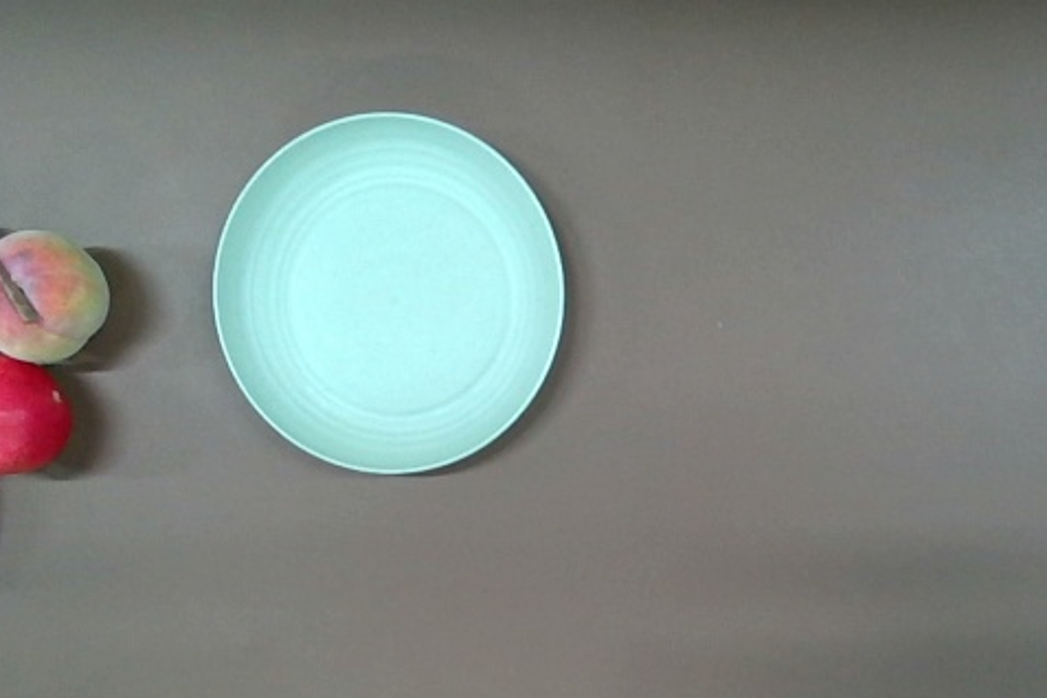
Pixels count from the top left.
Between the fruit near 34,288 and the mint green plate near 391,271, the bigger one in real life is the mint green plate.
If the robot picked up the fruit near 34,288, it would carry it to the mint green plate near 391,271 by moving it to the right in the frame.
